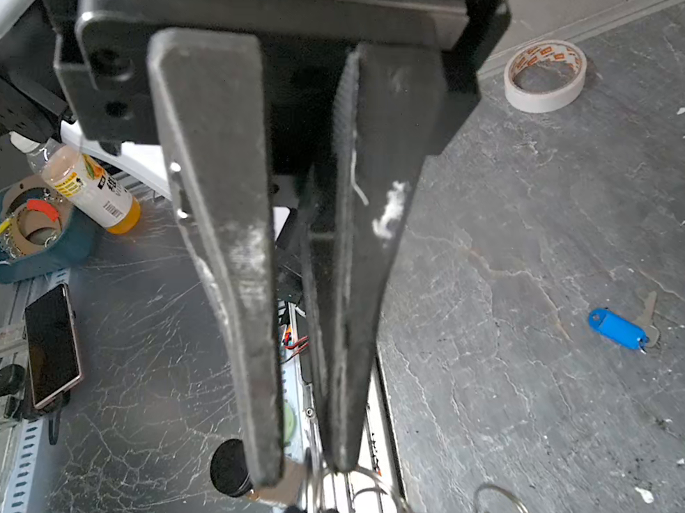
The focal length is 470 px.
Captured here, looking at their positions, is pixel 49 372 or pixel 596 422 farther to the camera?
pixel 49 372

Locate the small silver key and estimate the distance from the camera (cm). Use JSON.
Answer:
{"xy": [648, 317], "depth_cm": 45.1}

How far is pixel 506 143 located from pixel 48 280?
711mm

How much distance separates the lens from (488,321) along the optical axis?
0.49 meters

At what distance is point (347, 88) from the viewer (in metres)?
0.10

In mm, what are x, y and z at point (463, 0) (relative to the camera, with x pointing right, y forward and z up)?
(28, 111, 56)

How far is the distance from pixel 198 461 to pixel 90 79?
1.644 ft

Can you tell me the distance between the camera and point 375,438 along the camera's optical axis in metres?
0.47

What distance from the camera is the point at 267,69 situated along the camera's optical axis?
0.10 m

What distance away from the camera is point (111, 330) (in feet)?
2.11

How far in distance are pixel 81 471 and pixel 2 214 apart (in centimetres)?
47.7

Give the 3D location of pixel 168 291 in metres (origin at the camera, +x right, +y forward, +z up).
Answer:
(-0.245, 0.642, -0.047)

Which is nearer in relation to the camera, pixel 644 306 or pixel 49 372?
pixel 644 306

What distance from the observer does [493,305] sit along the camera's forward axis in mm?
499

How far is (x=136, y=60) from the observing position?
9.2cm

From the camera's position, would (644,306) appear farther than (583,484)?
Yes

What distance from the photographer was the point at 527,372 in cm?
46.0

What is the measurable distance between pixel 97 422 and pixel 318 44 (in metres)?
0.63
